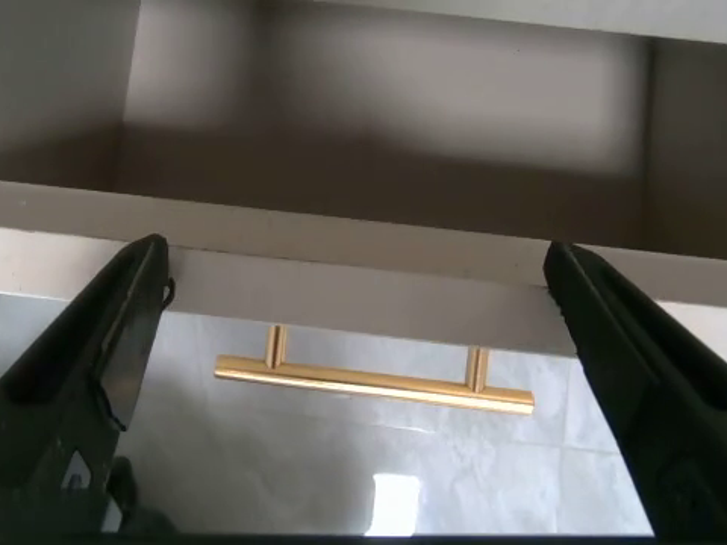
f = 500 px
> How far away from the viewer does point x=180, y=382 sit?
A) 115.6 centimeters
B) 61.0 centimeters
B
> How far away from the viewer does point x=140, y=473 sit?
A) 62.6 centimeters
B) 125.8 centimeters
A
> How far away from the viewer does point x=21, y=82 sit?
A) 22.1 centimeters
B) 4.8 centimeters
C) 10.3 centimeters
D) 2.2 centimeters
A
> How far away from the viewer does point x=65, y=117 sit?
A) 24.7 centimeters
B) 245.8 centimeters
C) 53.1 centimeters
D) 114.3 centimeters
A
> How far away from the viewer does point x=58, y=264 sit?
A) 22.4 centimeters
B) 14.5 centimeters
B
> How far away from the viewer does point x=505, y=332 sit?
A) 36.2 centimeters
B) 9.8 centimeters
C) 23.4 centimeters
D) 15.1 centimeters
D
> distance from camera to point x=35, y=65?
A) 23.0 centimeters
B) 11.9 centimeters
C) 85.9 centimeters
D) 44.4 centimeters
A
